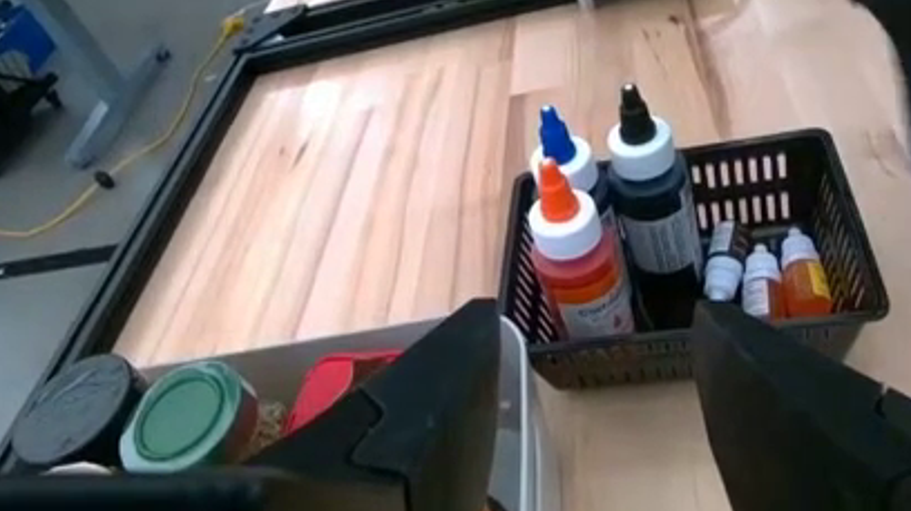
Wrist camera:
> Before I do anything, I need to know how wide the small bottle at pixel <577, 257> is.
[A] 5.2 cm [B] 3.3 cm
B
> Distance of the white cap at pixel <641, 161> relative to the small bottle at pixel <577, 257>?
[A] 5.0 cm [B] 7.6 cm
A
